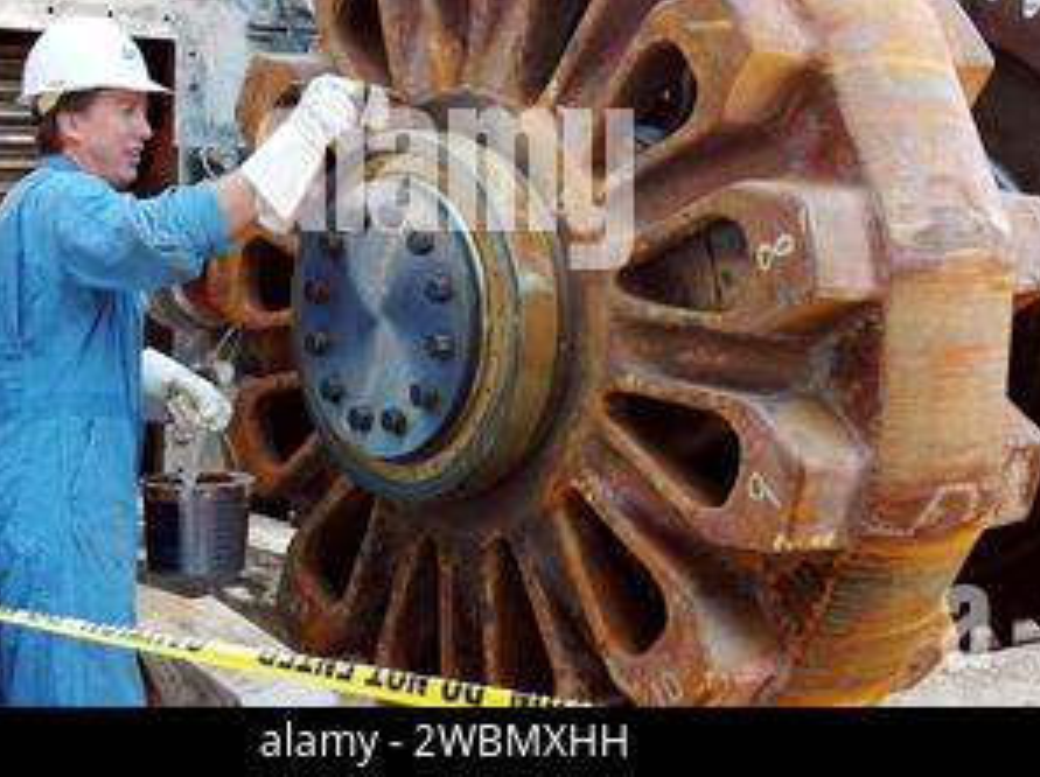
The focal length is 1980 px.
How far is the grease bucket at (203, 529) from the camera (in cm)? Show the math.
Endpoints: (200, 473), (200, 586)
Actual span ≈ 22.0 cm
Span in the image = 586 - 473 = 113 px
Depth = focal length * actual span / span in the image = 1980 * 22.0 / 113 = 385.5 cm
